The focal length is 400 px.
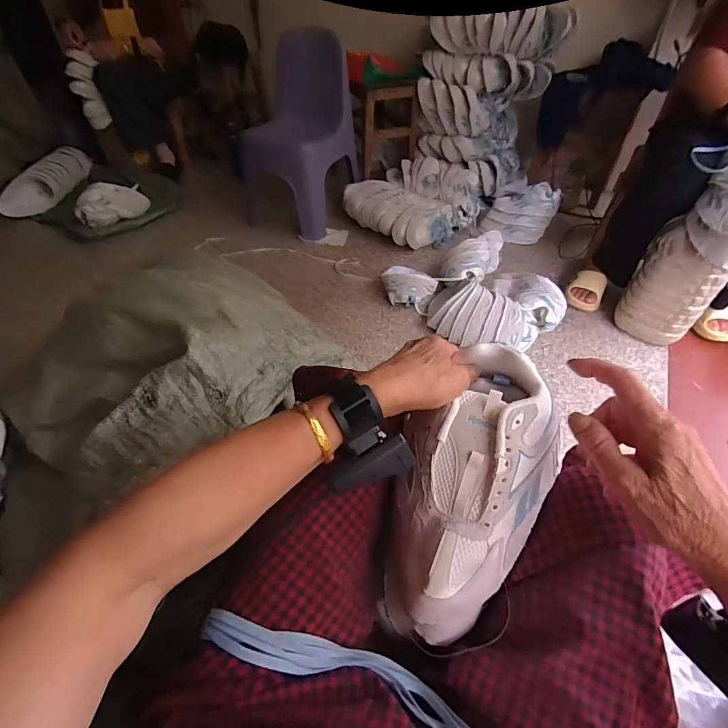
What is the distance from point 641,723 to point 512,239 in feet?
4.637

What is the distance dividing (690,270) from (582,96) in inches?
35.40

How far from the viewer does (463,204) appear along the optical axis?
1460mm

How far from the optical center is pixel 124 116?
1.742m

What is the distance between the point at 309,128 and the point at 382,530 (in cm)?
133.0

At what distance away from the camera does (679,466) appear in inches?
10.13

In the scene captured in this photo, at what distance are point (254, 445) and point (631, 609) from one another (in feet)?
1.011

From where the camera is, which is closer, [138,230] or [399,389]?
[399,389]

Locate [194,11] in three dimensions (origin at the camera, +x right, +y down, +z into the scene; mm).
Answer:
(-830, -1733, 1955)

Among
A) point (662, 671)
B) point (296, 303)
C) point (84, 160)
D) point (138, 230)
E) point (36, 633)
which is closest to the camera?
point (36, 633)

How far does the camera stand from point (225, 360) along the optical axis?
25.92 inches

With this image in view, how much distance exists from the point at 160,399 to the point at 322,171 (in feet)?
3.662

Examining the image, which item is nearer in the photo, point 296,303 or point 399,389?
point 399,389

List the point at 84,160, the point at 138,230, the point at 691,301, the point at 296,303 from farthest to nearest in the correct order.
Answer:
the point at 84,160 → the point at 138,230 → the point at 296,303 → the point at 691,301

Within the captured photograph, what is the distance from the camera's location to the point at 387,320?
3.893 feet

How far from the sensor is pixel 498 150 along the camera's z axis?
1.629 metres

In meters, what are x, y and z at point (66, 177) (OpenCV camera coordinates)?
(-1.288, -0.805, 1.723)

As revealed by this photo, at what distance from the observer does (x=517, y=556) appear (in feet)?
1.160

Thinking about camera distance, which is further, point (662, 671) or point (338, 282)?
point (338, 282)

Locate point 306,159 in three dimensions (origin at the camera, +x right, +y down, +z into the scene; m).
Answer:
(-0.198, -0.704, 1.372)

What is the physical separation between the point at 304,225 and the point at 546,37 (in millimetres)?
1035

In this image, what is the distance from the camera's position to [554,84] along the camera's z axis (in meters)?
1.455

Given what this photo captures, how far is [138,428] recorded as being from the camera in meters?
0.548
